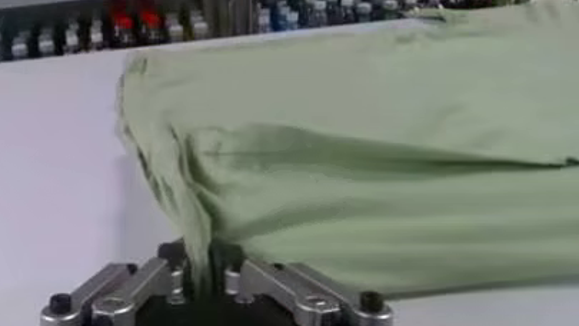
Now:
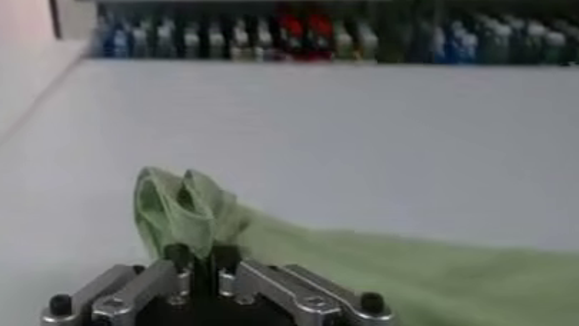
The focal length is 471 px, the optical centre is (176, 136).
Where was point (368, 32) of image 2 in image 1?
[198, 20]
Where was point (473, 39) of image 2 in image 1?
[296, 16]
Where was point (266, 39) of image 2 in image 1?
[98, 39]
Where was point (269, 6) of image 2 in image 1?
[97, 5]
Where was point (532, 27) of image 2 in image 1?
[344, 0]
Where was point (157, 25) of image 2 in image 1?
out of view
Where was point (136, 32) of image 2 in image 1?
out of view
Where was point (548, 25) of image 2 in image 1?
out of view
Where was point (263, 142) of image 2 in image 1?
out of view
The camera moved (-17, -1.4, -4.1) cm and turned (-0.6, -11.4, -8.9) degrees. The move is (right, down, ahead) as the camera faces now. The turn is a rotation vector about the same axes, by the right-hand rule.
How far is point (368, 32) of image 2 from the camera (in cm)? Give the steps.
Same point in image 1: (198, 20)
Lens distortion: small
With the camera's turn undone = (198, 20) rotated by (0.6, 11.4, 8.9) degrees = (313, 23)
Shift in x = 313 - 368 = -55 px
Pixels from centre = 313 - 176 = 137 px
Depth = (focal length * move right - pixels from centre * move ahead) / shift = (471 * (-17) - 137 * (-4.1)) / (-55) = (-8007 - (-561.7)) / (-55) = -7445.3 / (-55) = 135.4 cm
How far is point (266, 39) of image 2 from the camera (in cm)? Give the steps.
Same point in image 1: (98, 39)
Lens distortion: small
With the camera's turn undone = (98, 39) rotated by (0.6, 11.4, 8.9) degrees = (208, 31)
Shift in x = 208 - 266 = -58 px
Pixels from centre = 208 - 176 = 32 px
Depth = (focal length * move right - pixels from centre * move ahead) / shift = (471 * (-17) - 32 * (-4.1)) / (-58) = (-8007 - (-131.2)) / (-58) = -7875.8 / (-58) = 135.8 cm
